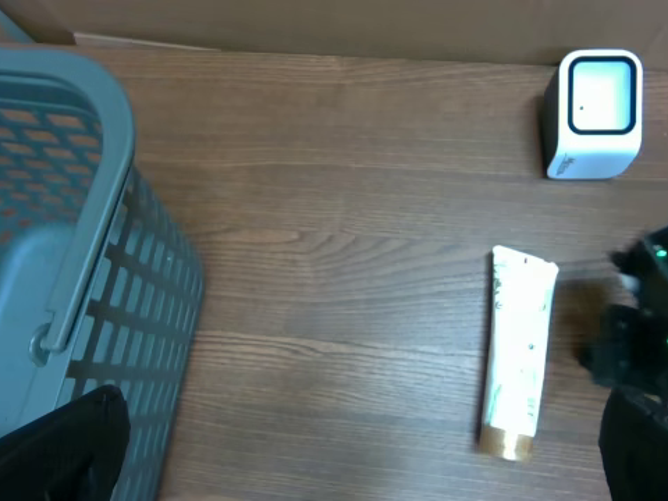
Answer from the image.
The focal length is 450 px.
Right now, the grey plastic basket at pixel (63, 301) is 8 inches from the gripper tips.
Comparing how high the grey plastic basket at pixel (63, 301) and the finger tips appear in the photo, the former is higher.
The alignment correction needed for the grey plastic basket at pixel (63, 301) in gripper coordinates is 6 inches left and 2 inches down.
